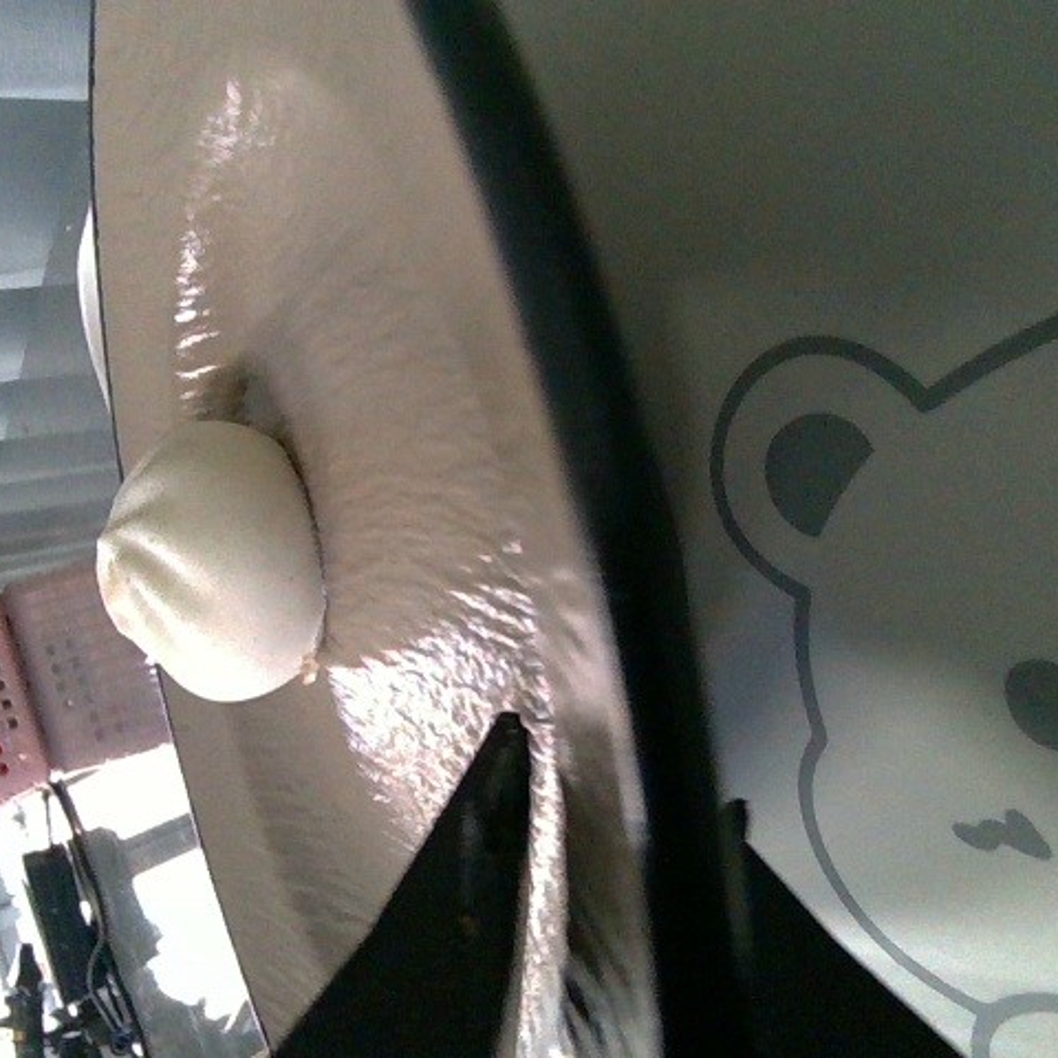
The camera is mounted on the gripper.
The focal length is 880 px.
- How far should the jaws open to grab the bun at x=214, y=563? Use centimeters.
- Probably around 3.9 centimeters.
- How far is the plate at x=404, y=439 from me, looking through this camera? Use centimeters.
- Roughly 12.7 centimeters from the viewpoint.
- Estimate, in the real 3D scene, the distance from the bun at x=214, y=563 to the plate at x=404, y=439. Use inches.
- Roughly 1.8 inches.
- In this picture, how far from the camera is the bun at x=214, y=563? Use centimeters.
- I'd estimate 15.1 centimeters.
